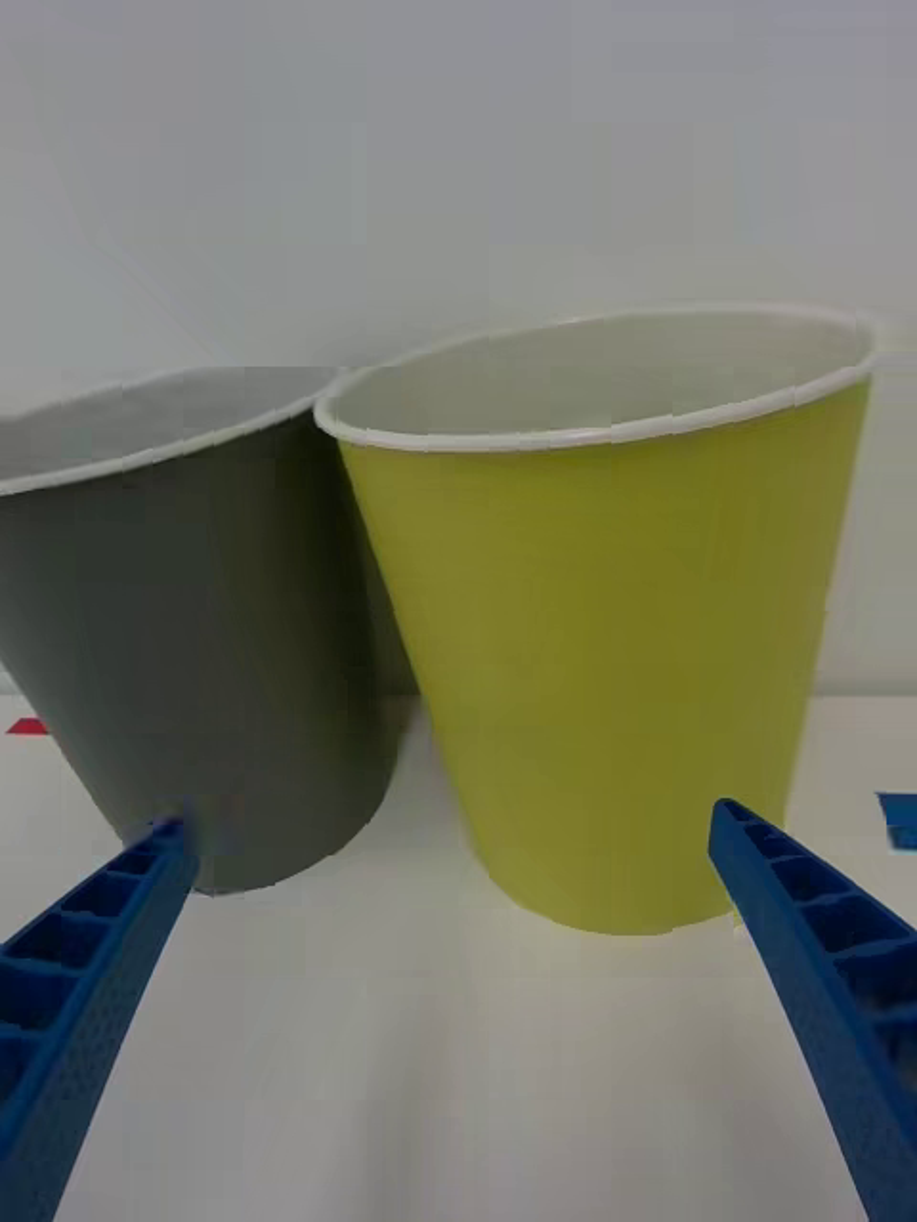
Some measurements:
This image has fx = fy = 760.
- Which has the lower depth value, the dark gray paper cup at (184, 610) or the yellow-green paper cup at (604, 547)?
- the yellow-green paper cup
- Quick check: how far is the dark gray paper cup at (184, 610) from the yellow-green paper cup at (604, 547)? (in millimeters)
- roughly 167mm
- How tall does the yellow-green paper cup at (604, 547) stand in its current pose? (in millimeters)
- roughly 228mm
